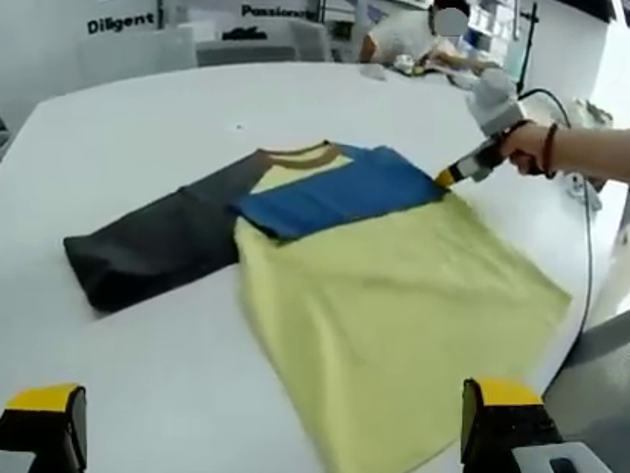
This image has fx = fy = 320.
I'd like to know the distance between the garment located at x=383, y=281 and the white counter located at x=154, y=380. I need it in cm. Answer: approx. 22.2cm
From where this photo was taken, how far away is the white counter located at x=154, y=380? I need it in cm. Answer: approx. 19.8cm
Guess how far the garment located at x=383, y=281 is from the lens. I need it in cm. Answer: approx. 30.9cm
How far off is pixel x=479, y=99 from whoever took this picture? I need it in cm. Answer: approx. 34.9cm
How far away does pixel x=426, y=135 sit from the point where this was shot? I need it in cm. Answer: approx. 66.4cm
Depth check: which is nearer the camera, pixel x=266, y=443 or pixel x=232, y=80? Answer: pixel x=266, y=443
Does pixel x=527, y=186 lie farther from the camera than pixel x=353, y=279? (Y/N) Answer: Y
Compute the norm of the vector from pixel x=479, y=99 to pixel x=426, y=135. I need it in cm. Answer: approx. 32.2cm
